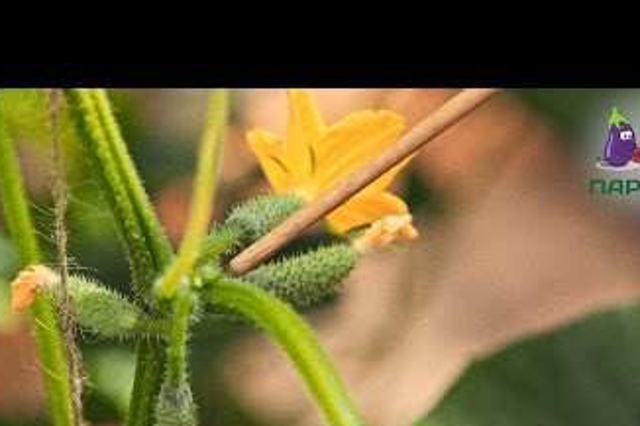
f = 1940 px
The yellow cucumber flower located at [330, 158] sits nineteen inches from the camera.
